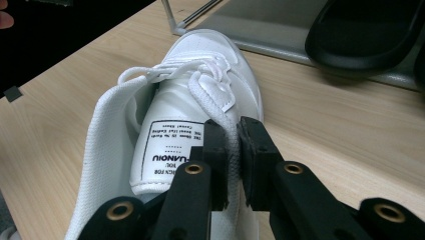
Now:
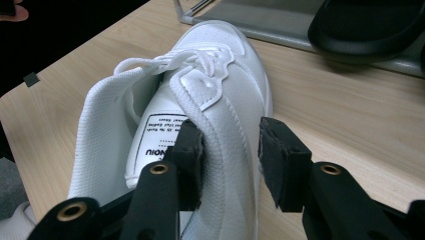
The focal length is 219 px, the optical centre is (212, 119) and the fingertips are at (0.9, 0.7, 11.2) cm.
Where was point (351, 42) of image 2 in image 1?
[349, 57]
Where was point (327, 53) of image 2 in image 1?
[325, 67]
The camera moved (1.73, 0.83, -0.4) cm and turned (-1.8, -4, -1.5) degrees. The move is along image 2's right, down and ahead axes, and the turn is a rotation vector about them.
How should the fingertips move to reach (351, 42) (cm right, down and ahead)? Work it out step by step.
Same point in image 1: (349, 57)
Lens distortion: small
With the camera's turn undone = (349, 57) rotated by (1.8, 4, 1.5) degrees = (375, 50)
Shift in x = 375 - 351 = 24 px
Pixels from centre = 375 - 212 = 163 px
Depth = (focal length × move right - pixels from centre × move ahead) / shift = (219 × 1.73 - 163 × (-0.4)) / 24 = (378.87 - (-65.2)) / 24 = 444.07 / 24 = 18.5 cm
Right of the camera ≈ 11.9 cm
Down from the camera ≈ -6.6 cm
Offset = (right, down, depth) - fingertips = (11.9, -6.6, 18.5) - (0.9, 0.7, 11.2) = (11.0, -7.3, 7.3) cm
Would the fingertips close on that exact spot? no
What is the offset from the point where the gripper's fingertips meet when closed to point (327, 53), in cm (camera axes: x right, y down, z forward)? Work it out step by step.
Same point in image 1: (325, 67)
Lens distortion: small
With the camera's turn undone = (325, 67) rotated by (1.8, 4, 1.5) degrees = (348, 61)
Shift in x = 348 - 327 = 21 px
Pixels from centre = 348 - 212 = 136 px
Depth = (focal length × move right - pixels from centre × move ahead) / shift = (219 × 1.73 - 136 × (-0.4)) / 21 = (378.87 - (-54.4)) / 21 = 433.27 / 21 = 20.6 cm
Right of the camera ≈ 11.0 cm
Down from the camera ≈ -6.3 cm
Offset = (right, down, depth) - fingertips = (11.0, -6.3, 20.6) - (0.9, 0.7, 11.2) = (10.1, -7.0, 9.4) cm
Would the fingertips close on that exact spot? no
